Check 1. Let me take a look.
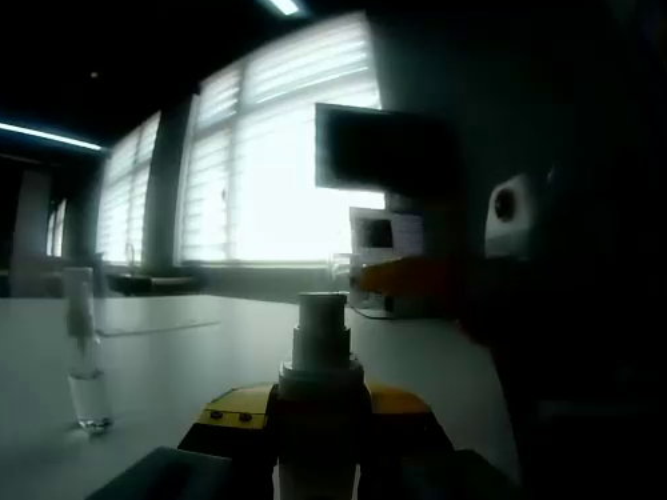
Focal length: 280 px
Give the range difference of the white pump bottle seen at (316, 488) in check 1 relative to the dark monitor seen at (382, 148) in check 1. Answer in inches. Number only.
-38.4
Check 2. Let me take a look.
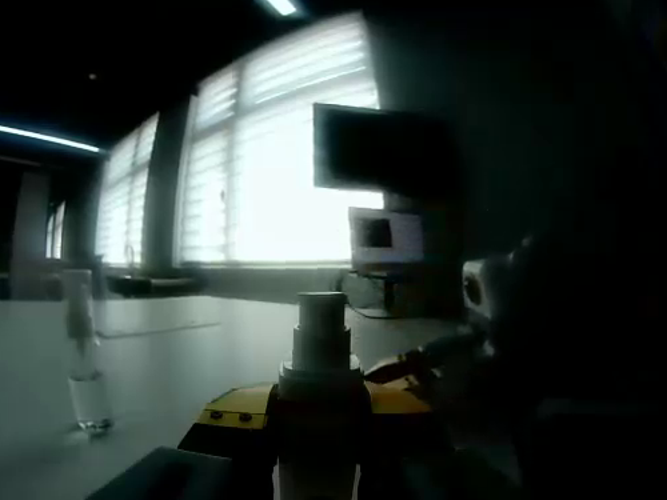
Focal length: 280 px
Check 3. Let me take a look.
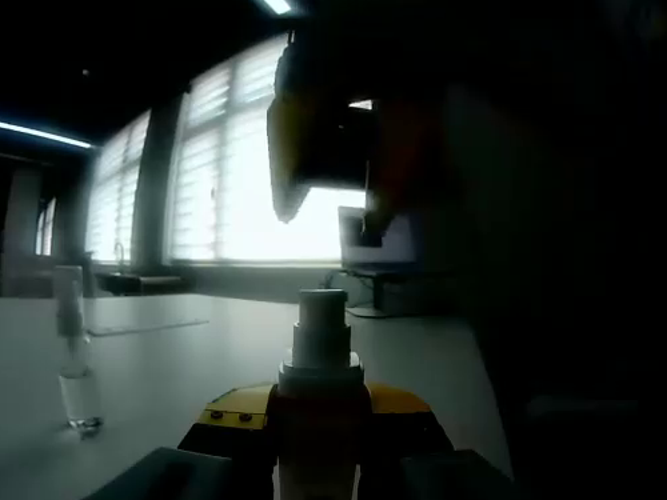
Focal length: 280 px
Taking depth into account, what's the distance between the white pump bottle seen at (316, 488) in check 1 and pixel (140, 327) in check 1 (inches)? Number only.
22.1
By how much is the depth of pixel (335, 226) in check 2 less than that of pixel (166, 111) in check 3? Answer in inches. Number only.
32.4
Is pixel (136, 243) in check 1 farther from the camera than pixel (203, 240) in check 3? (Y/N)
Y
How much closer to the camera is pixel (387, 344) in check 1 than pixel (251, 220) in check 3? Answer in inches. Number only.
50.0
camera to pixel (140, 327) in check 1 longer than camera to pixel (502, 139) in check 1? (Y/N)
N
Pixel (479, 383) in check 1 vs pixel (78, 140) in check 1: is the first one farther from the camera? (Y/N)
N
